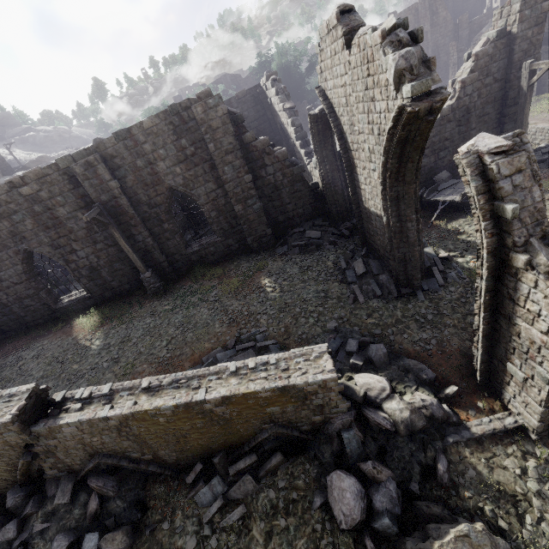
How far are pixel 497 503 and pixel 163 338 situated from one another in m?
10.2

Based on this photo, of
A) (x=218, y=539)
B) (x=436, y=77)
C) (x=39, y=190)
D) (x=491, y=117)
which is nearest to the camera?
(x=436, y=77)

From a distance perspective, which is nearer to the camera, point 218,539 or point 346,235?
point 218,539

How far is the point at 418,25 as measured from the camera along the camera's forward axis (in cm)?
4316

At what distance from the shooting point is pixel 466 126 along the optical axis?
13.7m

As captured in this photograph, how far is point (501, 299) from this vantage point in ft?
16.6

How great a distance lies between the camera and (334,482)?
5.69 m

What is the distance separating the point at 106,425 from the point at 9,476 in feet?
10.7

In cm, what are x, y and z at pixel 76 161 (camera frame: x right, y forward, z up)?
(-827, 1148, 472)

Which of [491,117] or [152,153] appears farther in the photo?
[491,117]

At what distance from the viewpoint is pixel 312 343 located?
28.3 ft

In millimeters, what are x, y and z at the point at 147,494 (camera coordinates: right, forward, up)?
(-3052, 6621, -5307)

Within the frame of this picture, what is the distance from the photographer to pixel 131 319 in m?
12.4

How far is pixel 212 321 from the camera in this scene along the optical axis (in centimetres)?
1060

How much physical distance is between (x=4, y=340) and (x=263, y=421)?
16.1m

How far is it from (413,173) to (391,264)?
9.95 ft

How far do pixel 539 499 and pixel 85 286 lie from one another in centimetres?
1767

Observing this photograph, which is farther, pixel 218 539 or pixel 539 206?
pixel 218 539

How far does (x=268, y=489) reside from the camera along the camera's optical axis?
20.4 feet

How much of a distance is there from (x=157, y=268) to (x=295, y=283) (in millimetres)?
7583

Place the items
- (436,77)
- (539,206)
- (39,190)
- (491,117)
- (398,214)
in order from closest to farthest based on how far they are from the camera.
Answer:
(539,206)
(436,77)
(398,214)
(39,190)
(491,117)

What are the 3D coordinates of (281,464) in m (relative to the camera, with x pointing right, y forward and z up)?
(0.17, 6.44, -4.46)

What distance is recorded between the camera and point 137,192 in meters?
12.5
